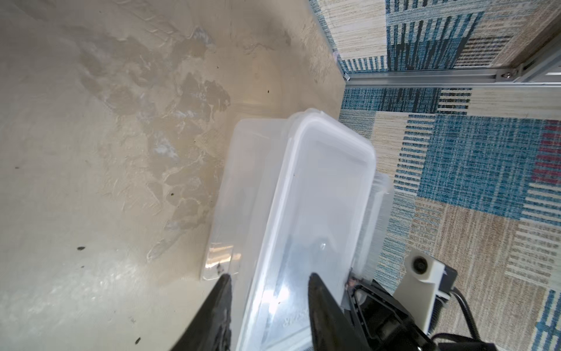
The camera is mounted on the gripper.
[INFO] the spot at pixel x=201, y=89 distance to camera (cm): 18.9
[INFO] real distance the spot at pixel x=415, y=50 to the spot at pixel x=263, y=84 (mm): 418
